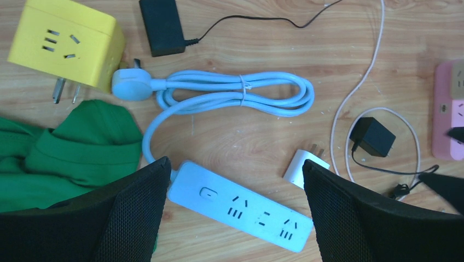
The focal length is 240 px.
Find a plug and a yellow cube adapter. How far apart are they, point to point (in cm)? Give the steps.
Plug: pixel (371, 136), depth ≈ 30.4 cm
Yellow cube adapter: pixel (68, 45), depth ≈ 17.6 cm
Gap across the image ≈ 31.0 cm
Depth gap = 30.4 − 17.6 = 12.8 cm
Distance = √(gap across the image² + depth gap²) = √(31.0² + 12.8²) = 33.5 cm
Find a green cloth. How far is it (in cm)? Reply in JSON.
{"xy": [60, 162], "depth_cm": 19.8}
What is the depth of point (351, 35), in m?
0.320
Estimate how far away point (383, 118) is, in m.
0.342
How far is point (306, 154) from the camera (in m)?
0.280
